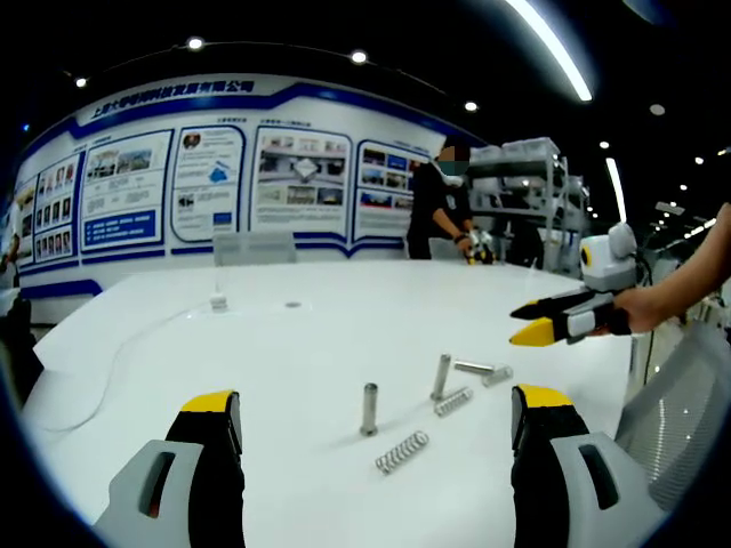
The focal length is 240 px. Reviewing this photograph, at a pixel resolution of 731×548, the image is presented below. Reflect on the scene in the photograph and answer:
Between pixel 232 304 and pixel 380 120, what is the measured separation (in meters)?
2.570

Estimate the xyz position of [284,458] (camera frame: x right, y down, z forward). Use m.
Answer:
(-0.074, 0.152, 0.155)

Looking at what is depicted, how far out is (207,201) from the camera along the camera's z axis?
1676mm

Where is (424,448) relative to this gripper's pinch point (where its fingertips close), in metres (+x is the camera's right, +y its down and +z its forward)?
(0.044, 0.095, 0.063)

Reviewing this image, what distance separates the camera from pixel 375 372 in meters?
0.302

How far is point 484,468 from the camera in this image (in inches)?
5.69

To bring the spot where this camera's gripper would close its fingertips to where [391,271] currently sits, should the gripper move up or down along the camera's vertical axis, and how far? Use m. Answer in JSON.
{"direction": "up", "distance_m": 0.094}

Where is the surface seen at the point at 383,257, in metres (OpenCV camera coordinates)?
(0.120, -0.247, 2.686)

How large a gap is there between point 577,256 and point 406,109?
2.745 meters

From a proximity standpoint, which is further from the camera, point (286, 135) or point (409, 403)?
point (286, 135)

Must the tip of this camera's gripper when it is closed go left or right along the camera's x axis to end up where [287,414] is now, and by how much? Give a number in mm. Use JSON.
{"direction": "left", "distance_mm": 91}

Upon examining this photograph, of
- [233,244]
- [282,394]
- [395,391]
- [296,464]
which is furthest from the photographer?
[233,244]

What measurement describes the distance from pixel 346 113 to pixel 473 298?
7.648ft

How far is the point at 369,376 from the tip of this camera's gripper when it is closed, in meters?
0.190

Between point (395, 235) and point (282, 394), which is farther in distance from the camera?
point (395, 235)

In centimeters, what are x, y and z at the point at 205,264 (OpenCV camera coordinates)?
(-150.7, -13.8, 180.2)

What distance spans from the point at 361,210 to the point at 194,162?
1740 mm

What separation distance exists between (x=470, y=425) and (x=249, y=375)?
10.53 inches

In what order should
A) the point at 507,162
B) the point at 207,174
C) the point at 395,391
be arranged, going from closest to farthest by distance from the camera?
the point at 395,391
the point at 207,174
the point at 507,162

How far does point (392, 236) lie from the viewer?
2.675 metres

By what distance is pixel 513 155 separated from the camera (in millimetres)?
2017

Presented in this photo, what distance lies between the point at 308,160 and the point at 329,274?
65.48 inches

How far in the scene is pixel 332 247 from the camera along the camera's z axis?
2.381m

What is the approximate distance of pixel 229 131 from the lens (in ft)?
5.222

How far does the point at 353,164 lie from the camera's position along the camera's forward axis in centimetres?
225.7

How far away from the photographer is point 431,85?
2.359m

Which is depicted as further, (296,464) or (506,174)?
(506,174)
